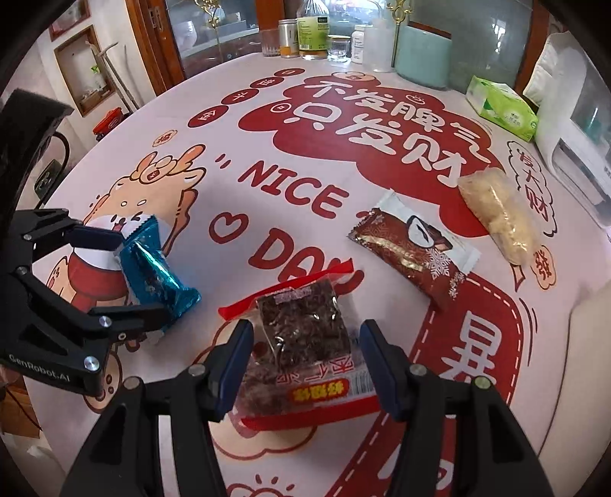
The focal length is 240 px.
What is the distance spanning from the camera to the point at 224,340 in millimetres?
121

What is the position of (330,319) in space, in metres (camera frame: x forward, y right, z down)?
(0.113, 0.012, 0.028)

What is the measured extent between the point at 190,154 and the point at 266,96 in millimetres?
146

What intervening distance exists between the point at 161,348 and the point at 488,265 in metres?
0.230

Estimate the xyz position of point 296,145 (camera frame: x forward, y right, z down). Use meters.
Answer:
(0.197, -0.009, -0.109)

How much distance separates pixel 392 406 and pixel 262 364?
0.073m

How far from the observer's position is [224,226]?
0.157m

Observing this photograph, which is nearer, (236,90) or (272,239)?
(272,239)

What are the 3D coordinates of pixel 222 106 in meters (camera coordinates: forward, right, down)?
(0.259, -0.118, -0.221)

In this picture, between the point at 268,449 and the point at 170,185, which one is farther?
the point at 170,185

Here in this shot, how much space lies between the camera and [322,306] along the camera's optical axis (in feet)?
0.375

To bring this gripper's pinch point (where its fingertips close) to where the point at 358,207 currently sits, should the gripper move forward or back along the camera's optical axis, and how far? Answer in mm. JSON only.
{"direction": "forward", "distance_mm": 30}

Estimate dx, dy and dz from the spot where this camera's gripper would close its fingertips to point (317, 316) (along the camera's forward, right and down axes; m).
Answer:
(-0.016, 0.005, -0.010)

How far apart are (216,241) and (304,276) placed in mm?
65

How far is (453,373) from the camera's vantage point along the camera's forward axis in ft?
0.342

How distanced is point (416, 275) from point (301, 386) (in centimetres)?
8.8

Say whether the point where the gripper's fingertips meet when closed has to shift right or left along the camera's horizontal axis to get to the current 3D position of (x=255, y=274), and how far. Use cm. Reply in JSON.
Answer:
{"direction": "left", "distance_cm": 3.2}

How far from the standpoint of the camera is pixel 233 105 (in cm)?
25.5

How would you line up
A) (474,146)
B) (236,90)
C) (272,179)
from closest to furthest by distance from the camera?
(272,179), (474,146), (236,90)

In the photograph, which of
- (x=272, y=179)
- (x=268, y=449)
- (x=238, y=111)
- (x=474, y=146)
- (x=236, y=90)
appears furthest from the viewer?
(x=236, y=90)

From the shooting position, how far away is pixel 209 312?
12.9cm

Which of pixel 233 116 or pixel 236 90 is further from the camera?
pixel 236 90

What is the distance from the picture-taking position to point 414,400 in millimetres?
61

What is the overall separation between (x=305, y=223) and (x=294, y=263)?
31 mm

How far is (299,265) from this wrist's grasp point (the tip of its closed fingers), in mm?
37

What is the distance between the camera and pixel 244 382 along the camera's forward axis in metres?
0.110

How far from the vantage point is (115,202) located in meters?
0.184
